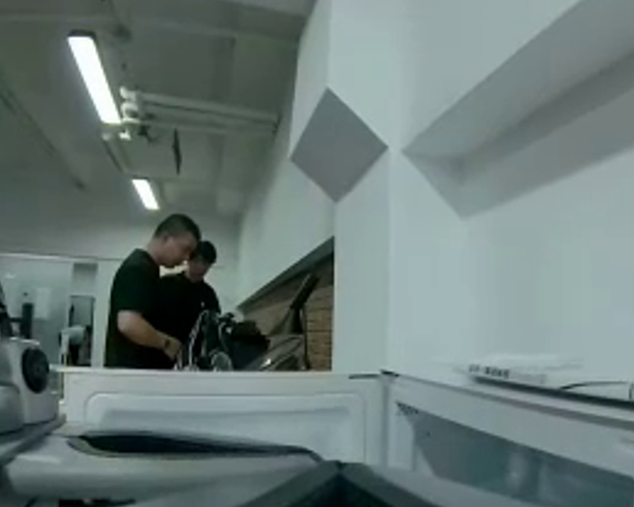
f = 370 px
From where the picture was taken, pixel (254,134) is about 3.43 m away.
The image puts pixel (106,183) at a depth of 5.40 m.
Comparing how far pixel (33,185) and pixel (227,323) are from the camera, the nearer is pixel (227,323).
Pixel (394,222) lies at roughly 0.82 m from the camera.
